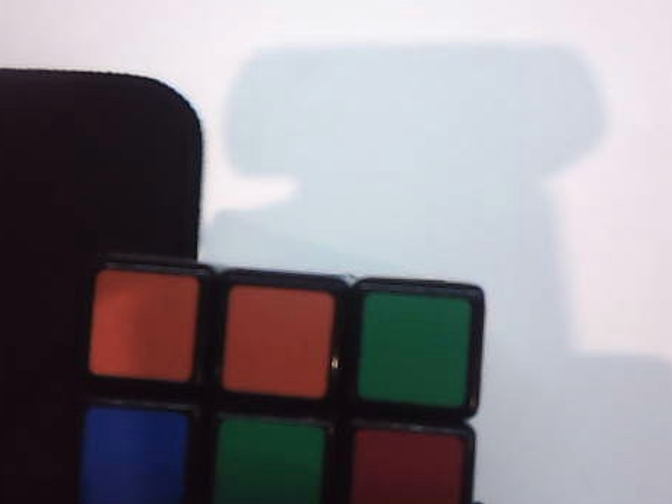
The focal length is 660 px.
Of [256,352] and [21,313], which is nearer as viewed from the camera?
[256,352]

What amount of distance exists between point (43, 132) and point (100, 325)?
0.253ft

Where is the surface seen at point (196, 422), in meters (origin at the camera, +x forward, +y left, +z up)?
(0.092, 0.019, -0.024)

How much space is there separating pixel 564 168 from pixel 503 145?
0.015 metres

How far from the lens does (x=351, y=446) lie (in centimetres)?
9.2

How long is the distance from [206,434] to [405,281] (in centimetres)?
3.5

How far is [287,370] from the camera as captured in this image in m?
0.092

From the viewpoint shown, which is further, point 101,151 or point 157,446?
point 101,151

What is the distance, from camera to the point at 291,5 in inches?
6.03

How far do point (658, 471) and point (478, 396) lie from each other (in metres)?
0.078

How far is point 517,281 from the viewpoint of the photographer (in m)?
0.149

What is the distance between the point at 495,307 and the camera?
149 millimetres

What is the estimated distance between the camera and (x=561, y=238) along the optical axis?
148mm

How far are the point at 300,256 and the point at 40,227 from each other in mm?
59

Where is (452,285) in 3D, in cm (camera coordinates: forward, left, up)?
(9.5, -1.7, -0.5)

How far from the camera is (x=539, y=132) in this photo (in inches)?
5.88

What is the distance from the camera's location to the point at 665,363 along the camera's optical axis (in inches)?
5.76

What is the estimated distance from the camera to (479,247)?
149 millimetres

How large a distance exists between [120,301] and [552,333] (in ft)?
0.316

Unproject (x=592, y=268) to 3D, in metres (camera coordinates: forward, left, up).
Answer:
(0.148, -0.057, -0.004)

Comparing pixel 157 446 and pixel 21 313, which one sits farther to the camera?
pixel 21 313
